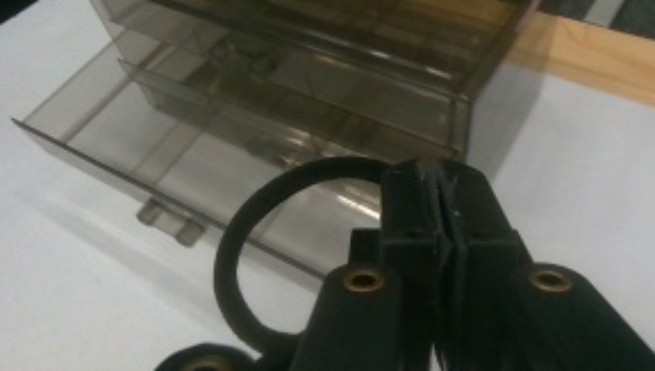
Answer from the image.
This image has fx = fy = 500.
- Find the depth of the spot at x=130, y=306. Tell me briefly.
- 27.2 cm.
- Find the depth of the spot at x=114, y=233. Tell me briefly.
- 30.3 cm.
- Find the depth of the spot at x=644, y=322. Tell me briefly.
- 22.1 cm.
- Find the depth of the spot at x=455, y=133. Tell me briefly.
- 19.7 cm.
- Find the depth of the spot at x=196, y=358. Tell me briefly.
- 6.3 cm.
